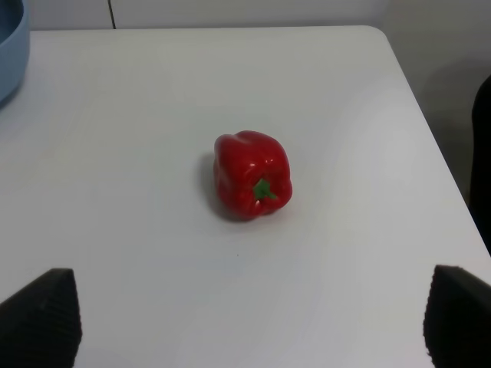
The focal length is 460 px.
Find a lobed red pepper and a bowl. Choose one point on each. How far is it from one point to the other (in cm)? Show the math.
Lobed red pepper: pixel (251, 168), depth ≈ 41.4 cm
Bowl: pixel (14, 14), depth ≈ 52.8 cm
Difference across the image ≈ 32.1 cm
Depth difference = 52.8 - 41.4 = 11.4 cm
Straight-line distance = sqrt(difference across the image^2 + depth difference^2) = sqrt(32.1^2 + 11.4^2) = 34.1 cm
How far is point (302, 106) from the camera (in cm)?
56.2
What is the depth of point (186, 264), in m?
0.420
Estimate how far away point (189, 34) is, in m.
0.645
